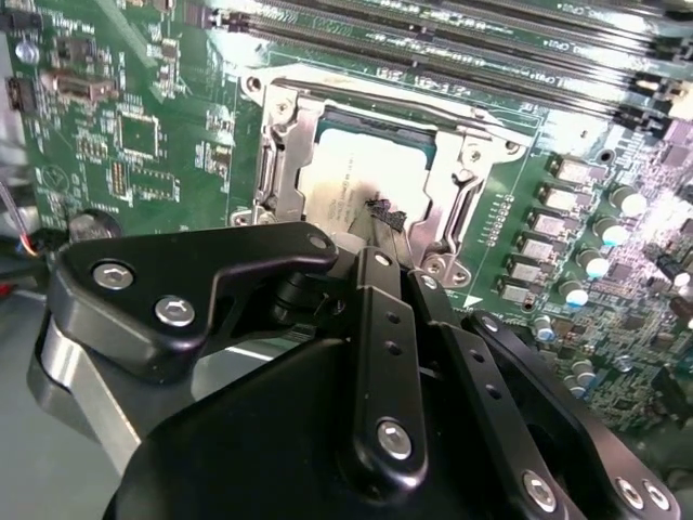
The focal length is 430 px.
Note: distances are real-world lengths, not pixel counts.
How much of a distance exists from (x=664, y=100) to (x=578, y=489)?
0.11 m

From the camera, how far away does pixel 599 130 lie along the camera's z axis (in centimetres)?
14.4

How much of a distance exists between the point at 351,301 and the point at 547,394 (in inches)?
1.98

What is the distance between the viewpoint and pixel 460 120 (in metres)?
0.15

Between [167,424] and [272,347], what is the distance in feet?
0.48

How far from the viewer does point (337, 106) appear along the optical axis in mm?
148

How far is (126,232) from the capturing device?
7.56 inches

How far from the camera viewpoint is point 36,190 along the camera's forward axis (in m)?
0.19

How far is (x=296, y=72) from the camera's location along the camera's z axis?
0.15 meters

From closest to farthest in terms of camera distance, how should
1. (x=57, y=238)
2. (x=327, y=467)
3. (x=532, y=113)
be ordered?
(x=327, y=467)
(x=532, y=113)
(x=57, y=238)

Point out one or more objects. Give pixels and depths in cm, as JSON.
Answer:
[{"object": "cpu cover", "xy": [439, 199], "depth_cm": 15.7}]

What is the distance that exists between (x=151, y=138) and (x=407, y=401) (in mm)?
149

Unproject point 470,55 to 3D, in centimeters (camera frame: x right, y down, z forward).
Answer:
(4.0, -6.5, 13.7)

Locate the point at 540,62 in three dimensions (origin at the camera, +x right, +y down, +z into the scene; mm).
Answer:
(62, -62, 135)

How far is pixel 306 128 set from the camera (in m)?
0.15

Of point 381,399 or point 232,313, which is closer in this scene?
point 381,399

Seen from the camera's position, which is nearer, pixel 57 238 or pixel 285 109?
pixel 285 109

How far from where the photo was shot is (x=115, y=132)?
6.69 inches
